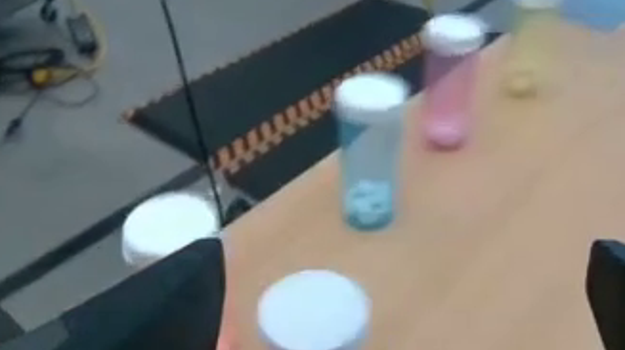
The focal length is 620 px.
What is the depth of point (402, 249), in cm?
24.9
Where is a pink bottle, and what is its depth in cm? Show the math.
Pixel: (453, 31)
Opposite edges: (453, 14), (453, 148)
Apparent size = 148 - 14 = 134 px
Real size ~ 6.4 cm
Distance from the camera = focal length * real size / apparent size = 620 * 6.4 / 134 = 29.6 cm
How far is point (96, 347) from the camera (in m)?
0.068
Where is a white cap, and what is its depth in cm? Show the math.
Pixel: (314, 306)
Opposite edges: (258, 318), (367, 318)
Apparent size = 367 - 258 = 109 px
Real size ~ 2.6 cm
Distance from the camera = focal length * real size / apparent size = 620 * 2.6 / 109 = 14.8 cm
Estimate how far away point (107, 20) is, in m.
2.808
